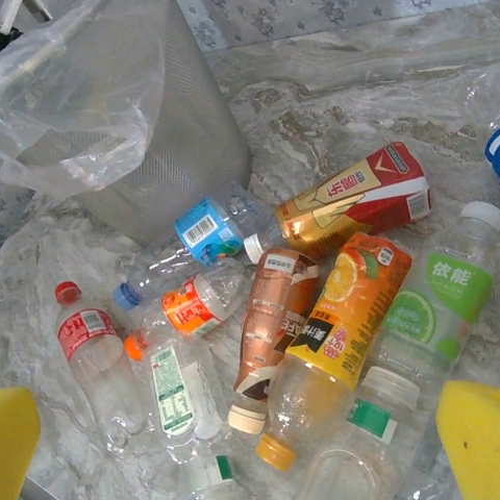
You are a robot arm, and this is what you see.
Q: Which is nearer the left edge of the frame, the red cap located at (67, 293) or the white cap located at (482, 215)?
A: The red cap.
Q: Which way does the red cap located at (67, 293) travel if it's shoved outward, away from the photo's middle, right or left?
A: Left.
Q: Suppose two grippers wait at opposite side edges of the image. Which one, left or right, has the shorter reach to the white cap located at (482, 215)?
A: Right.
